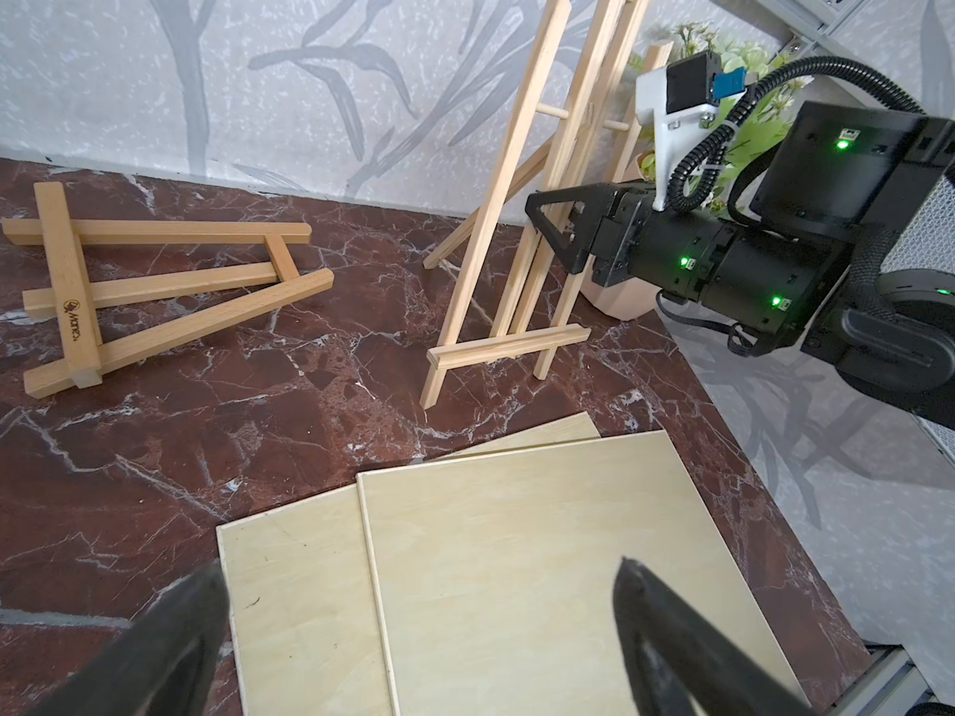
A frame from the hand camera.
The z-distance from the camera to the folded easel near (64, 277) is 0.328 metres.
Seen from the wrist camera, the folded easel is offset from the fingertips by 0.289 metres left.
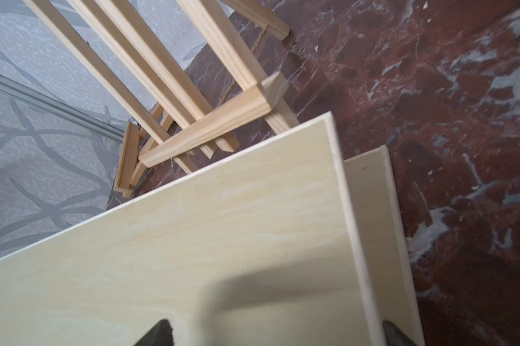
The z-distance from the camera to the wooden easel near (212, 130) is 0.165 metres.
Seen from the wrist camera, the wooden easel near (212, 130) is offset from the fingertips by 0.043 metres left.
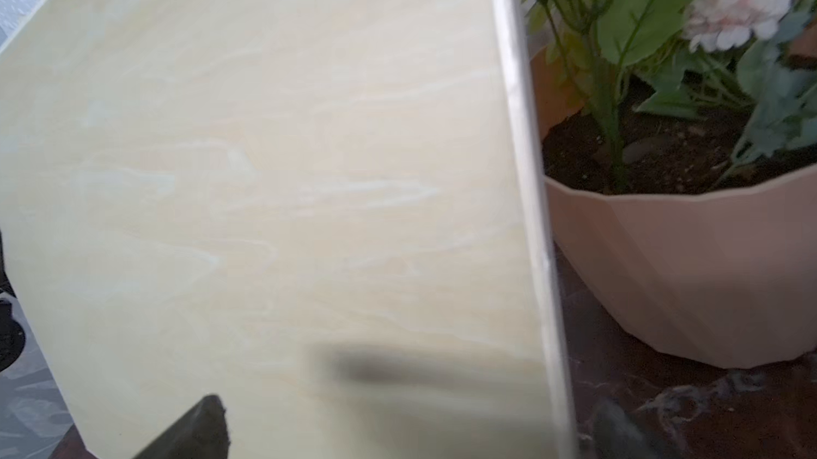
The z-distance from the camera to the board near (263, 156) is 0.108 metres.
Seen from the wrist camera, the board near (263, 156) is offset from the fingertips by 0.043 metres left.
